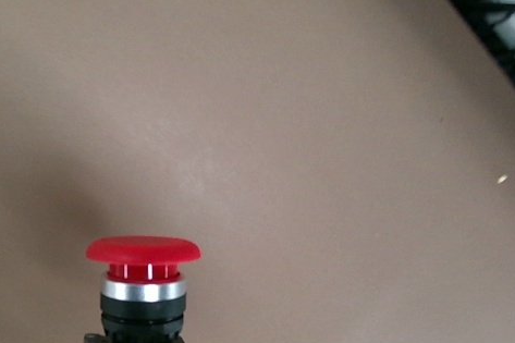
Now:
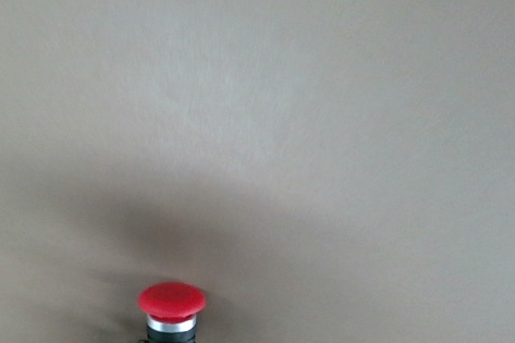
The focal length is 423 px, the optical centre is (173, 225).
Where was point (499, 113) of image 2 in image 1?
out of view
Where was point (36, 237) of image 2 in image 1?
out of view
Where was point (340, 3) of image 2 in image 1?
[346, 326]
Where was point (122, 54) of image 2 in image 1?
[216, 313]
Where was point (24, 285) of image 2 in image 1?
out of view
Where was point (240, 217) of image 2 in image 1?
out of view
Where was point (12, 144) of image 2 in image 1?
hidden
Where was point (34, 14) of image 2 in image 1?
hidden
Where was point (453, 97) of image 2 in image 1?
out of view
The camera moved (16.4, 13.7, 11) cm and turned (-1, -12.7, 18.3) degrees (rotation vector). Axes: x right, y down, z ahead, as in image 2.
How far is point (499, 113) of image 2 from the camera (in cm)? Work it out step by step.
In image 1: out of view, so can't triangulate
Estimated depth: about 23.0 cm
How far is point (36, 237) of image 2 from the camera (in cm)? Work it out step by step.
In image 1: out of view, so can't triangulate
Estimated depth: about 25.9 cm
